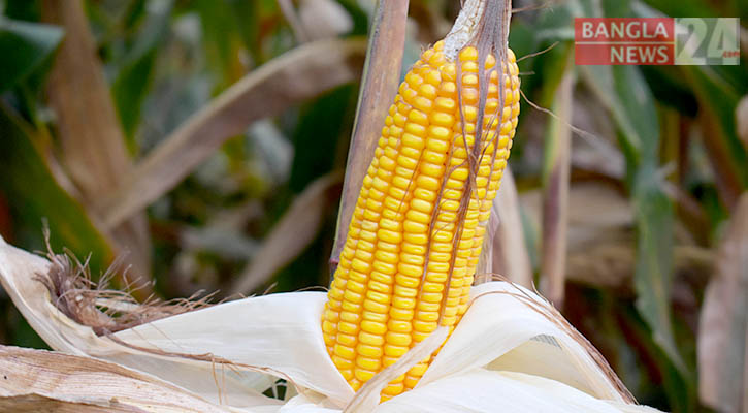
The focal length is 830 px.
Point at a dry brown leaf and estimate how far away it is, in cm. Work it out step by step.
Position in the image: (234, 118)
Endpoints: (100, 209), (358, 39)
Size in pixels = √((358 - 100)² + (209 - 39)²) = 309 px
Real size ≈ 23.0 cm
Depth = focal length · real size / size in pixels = 830 · 23.0 / 309 = 61.8 cm
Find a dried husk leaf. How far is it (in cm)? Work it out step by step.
Position in the image: (516, 329)
Endpoints: (458, 325), (629, 393)
Size in pixels = √((629 - 458)² + (393 - 325)²) = 184 px
Real size ≈ 8.4 cm
Depth = focal length · real size / size in pixels = 830 · 8.4 / 184 = 37.9 cm
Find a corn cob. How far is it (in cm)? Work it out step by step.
Position in the image: (421, 215)
Endpoints: (356, 388), (477, 51)
Size in pixels = √((477 - 356)² + (388 - 51)²) = 358 px
Real size ≈ 15.9 cm
Depth = focal length · real size / size in pixels = 830 · 15.9 / 358 = 36.9 cm
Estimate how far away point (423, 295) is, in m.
0.374
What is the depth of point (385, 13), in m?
0.393
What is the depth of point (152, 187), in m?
0.637
